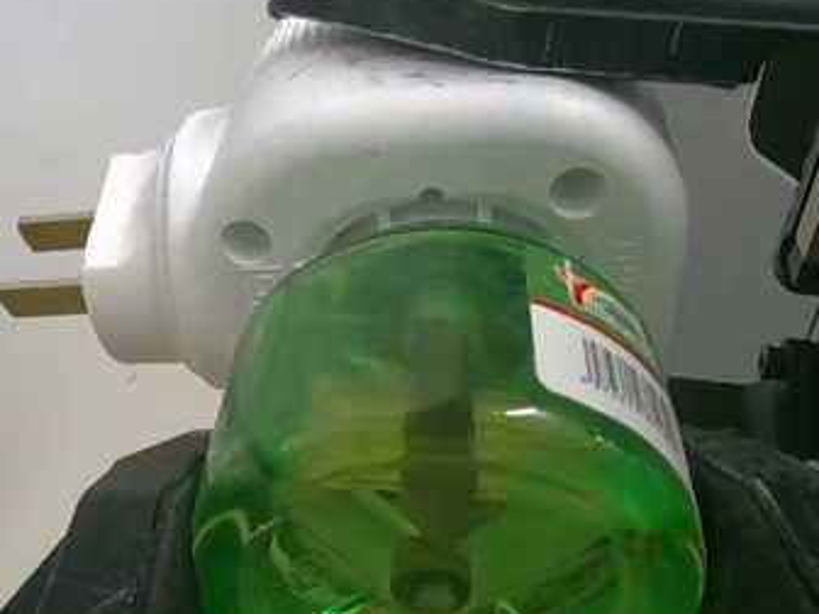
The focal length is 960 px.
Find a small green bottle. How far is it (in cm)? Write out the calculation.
Position in the image: (444, 517)
Endpoints: (196, 529), (676, 433)
Size in pixels = √((676 - 196)² + (529 - 433)²) = 490 px
Actual size ≈ 3.9 cm
Depth = focal length · actual size / size in pixels = 960 · 3.9 / 490 = 7.6 cm
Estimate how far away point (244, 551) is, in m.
0.077
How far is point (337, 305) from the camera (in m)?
0.081
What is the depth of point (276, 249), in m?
0.098
